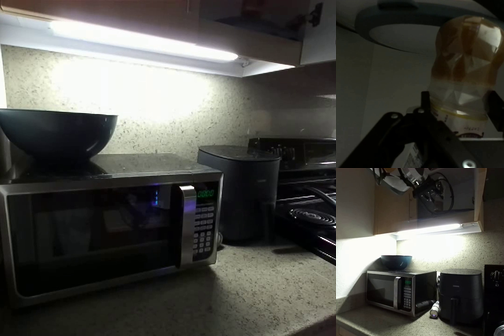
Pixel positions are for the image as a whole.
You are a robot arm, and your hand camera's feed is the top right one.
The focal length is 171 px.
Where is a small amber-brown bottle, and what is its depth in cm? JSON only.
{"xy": [470, 51], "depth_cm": 14.7}
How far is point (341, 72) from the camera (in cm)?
36.1
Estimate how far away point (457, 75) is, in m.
0.151
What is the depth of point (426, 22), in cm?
18.0
